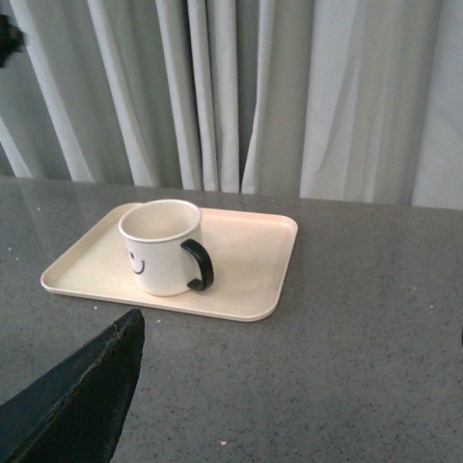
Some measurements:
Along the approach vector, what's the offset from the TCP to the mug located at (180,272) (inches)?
I'd say 11.2 in.
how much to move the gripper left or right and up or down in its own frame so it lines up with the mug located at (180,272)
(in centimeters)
Go 11.4 cm left and 18.7 cm down.
